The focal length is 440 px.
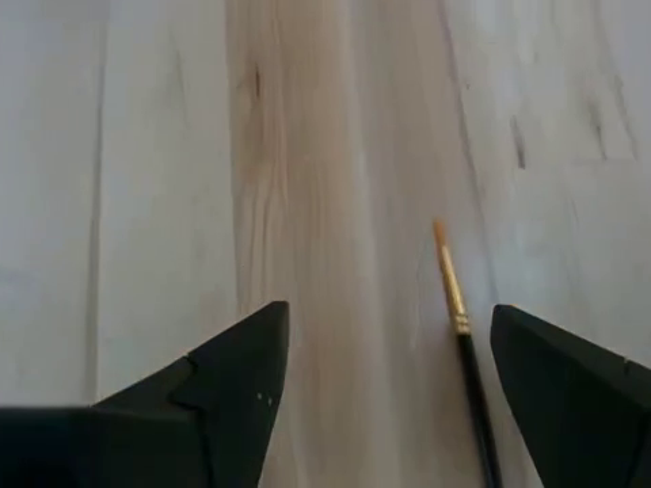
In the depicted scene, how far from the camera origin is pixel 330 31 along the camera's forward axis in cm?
15.5

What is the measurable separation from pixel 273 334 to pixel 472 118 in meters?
0.100

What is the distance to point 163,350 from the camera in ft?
0.445

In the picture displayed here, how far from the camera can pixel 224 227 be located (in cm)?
14.2

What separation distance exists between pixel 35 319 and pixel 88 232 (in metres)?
0.031

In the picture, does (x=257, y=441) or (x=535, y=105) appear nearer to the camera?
(x=257, y=441)

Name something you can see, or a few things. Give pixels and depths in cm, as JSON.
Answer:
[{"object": "thin dark-handled brush", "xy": [460, 332], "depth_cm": 12.9}]

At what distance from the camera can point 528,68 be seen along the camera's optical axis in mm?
145

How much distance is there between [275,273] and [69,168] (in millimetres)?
79

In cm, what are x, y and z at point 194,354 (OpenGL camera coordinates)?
(-2.3, -1.9, -7.7)

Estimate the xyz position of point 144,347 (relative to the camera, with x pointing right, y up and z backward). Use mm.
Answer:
(-55, -32, -136)

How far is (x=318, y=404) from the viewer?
0.420 ft

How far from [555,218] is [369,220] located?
5.8cm

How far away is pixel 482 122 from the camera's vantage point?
142mm

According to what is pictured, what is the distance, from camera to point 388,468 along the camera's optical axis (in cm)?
12.3

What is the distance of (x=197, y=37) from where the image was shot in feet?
0.521

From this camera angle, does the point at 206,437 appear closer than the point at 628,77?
Yes

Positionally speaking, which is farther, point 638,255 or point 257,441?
point 638,255
